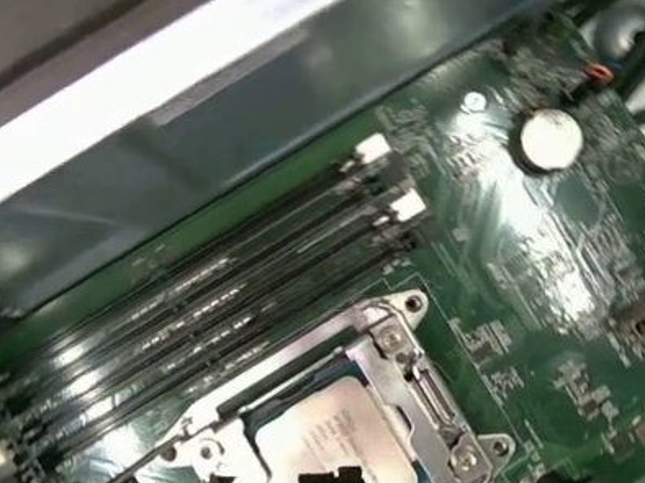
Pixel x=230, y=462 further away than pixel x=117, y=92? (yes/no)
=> yes
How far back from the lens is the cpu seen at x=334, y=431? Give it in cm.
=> 20.6cm
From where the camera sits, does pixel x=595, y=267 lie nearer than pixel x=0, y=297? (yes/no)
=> no
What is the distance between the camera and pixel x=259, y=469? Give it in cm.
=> 20.5cm
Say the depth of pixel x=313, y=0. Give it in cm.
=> 6.6cm
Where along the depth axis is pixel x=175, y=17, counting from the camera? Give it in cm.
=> 6.5cm
